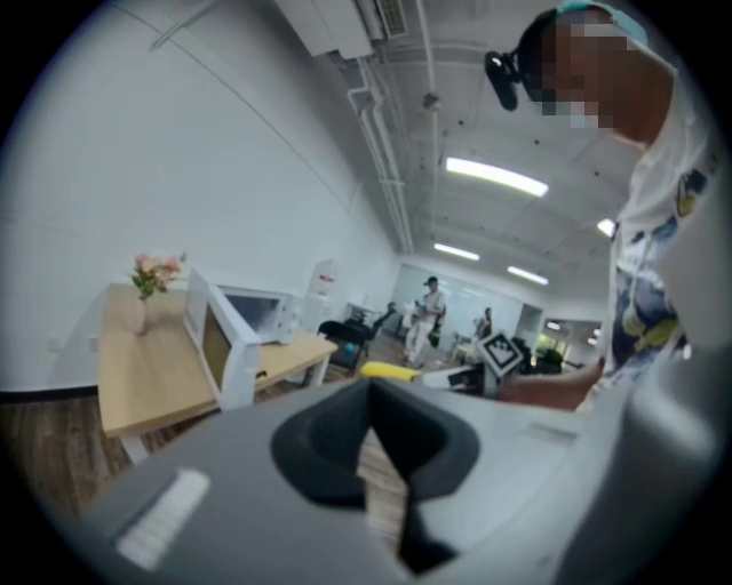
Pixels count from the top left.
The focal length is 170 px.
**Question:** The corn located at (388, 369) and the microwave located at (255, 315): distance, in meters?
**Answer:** Estimated: 0.755 meters.

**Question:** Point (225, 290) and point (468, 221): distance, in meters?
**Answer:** Estimated: 4.754 meters.

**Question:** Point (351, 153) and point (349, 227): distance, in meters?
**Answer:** Estimated: 1.123 meters.

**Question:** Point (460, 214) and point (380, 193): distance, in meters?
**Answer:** Estimated: 1.987 meters.

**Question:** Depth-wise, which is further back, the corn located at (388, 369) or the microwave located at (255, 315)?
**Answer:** Looks like the microwave.

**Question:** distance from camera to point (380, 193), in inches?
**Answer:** Estimated at 129.8 inches.

